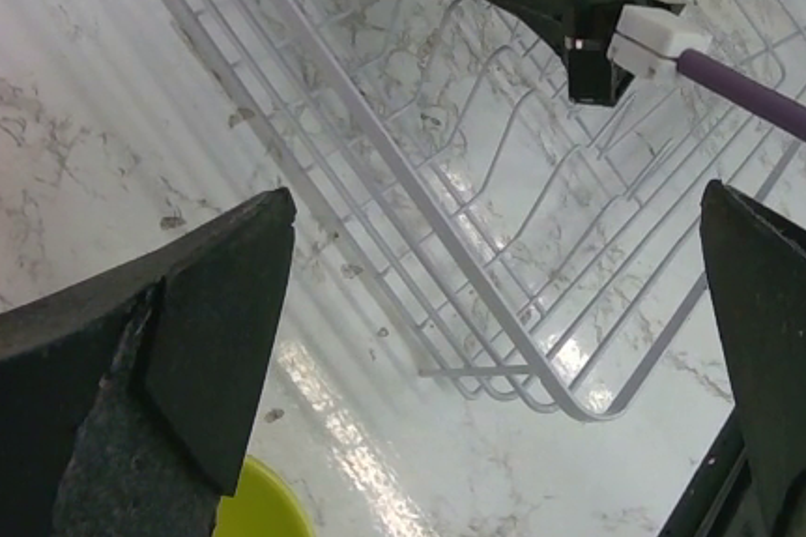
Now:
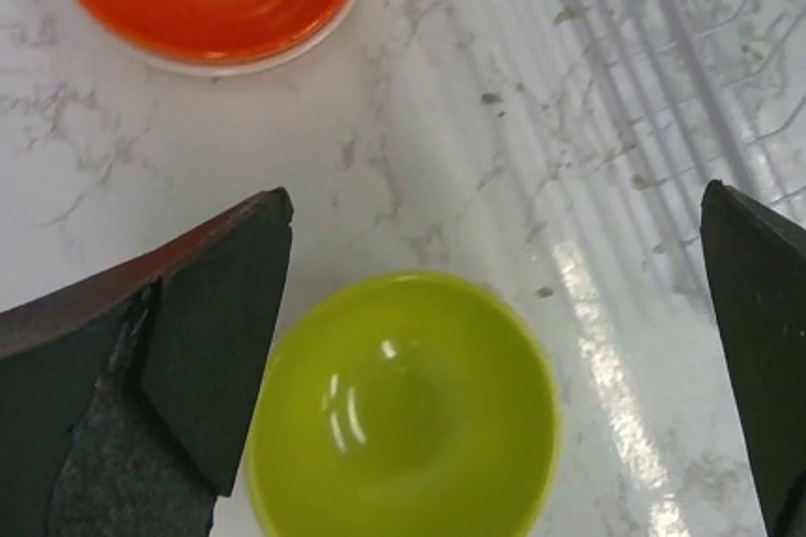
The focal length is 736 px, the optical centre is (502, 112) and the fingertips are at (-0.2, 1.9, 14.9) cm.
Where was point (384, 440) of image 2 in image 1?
out of view
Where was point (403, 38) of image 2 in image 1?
[49, 177]
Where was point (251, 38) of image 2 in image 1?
out of view
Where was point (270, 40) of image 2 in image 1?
out of view
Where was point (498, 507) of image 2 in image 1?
out of view
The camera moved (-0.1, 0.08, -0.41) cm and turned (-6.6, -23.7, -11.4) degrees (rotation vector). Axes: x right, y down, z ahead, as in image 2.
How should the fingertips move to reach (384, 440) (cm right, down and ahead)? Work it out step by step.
Match in image 1: out of view, so can't triangulate
Estimated depth ~ 28.9 cm
Right of the camera = (x - centre x) * depth / focal length = (384 - 502) * 28.9 / 736 = -4.6 cm
Down from the camera = (y - centre y) * depth / focal length = (440 - 112) * 28.9 / 736 = 12.9 cm
From the fingertips = (right, down, depth) - fingertips = (-4.6, 12.9, 28.9) - (-0.2, 1.9, 14.9) = (-4.4, 11.0, 14.0) cm
Between the fingers? no
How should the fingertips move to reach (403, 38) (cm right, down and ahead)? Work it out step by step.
Match in image 1: (49, 177)
Lens distortion: small
Corrected for the turn = (49, 177) rotated by (6.6, 23.7, 11.4) degrees = (402, 38)
Disparity in x = 402 - 403 = -1 px, too small to triangulate
Estimated depth ~ 35.0 cm
Right of the camera = (x - centre x) * depth / focal length = (403 - 502) * 35.0 / 736 = -4.7 cm
Down from the camera = (y - centre y) * depth / focal length = (38 - 112) * 35.0 / 736 = -3.5 cm
From the fingertips = (right, down, depth) - fingertips = (-4.7, -3.5, 35.0) - (-0.2, 1.9, 14.9) = (-4.5, -5.4, 20.1) cm
Between the fingers? no
